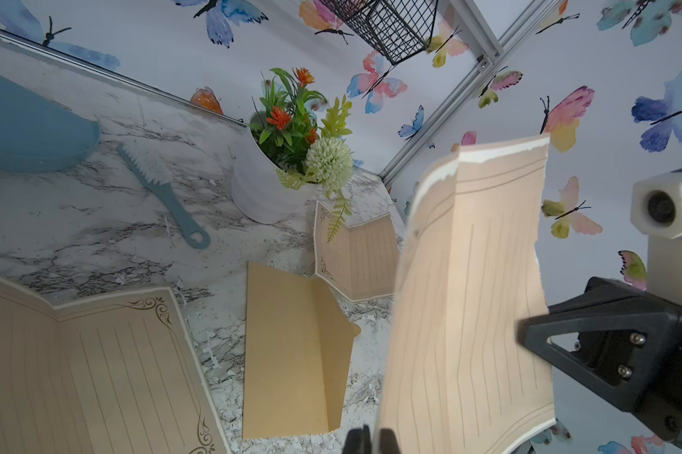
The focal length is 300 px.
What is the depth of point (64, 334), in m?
0.268
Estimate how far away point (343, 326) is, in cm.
45.2
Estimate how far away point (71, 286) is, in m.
0.290
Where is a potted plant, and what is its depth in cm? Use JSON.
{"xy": [295, 159], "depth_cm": 45.1}
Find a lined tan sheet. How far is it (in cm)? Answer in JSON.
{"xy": [91, 423], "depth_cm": 25.4}
